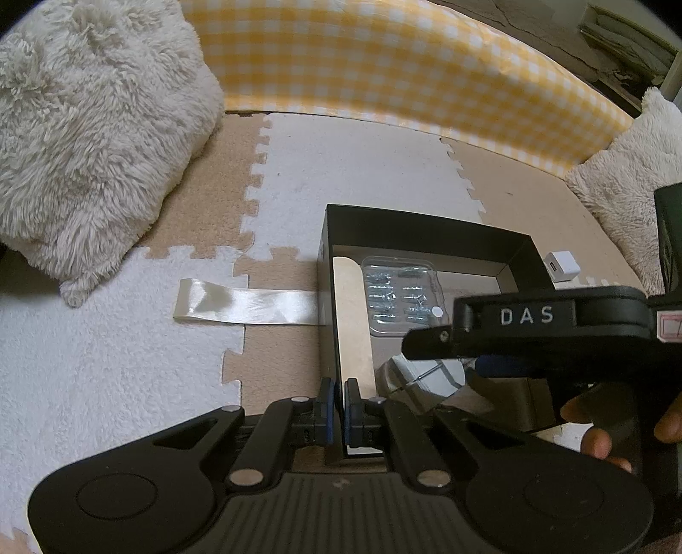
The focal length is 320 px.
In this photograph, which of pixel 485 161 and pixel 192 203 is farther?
pixel 485 161

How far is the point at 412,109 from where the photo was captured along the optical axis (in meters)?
0.432

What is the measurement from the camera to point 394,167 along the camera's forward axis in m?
0.388

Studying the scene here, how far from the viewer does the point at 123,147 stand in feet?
0.634

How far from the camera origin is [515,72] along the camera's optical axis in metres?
0.322

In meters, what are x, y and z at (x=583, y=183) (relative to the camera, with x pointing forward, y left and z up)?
(0.477, -0.509, 0.263)

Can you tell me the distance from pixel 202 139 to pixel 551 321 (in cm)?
37.4

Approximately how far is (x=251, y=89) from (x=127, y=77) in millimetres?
271

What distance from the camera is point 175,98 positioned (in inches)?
9.08

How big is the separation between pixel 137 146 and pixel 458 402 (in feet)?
1.136

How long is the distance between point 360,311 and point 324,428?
0.493ft

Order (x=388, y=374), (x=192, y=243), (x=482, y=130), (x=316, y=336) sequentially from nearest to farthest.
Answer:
1. (x=388, y=374)
2. (x=316, y=336)
3. (x=192, y=243)
4. (x=482, y=130)

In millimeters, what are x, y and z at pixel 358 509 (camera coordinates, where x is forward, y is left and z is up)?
(51, -4, -37)

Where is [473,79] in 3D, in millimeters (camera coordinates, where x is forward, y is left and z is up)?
(351, -202, 346)

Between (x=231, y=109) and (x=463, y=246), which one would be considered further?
(x=231, y=109)

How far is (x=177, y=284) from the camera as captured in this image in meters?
0.248

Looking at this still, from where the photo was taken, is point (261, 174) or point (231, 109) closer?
point (261, 174)

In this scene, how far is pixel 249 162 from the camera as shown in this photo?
34.6 centimetres

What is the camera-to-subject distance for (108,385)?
0.632 feet

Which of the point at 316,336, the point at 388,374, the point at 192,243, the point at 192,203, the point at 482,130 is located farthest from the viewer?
the point at 482,130

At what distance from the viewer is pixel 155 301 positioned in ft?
0.774

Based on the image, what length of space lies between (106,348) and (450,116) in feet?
1.860

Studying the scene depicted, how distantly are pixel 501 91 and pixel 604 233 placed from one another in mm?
344
